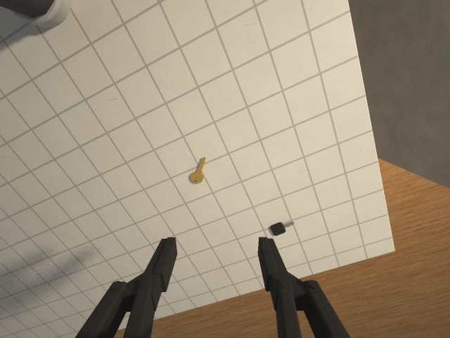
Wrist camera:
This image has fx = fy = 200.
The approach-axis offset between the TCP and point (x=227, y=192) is 8.3 inches.
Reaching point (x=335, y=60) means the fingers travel 6.6 inches to the right, 5.9 inches up and 8.1 inches forward.
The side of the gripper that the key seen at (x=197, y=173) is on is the left.
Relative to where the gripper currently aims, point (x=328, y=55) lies 6.1 inches to the right and 6.1 inches up.
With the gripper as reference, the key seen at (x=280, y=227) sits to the right.
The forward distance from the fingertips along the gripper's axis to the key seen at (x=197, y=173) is 8.2 inches.
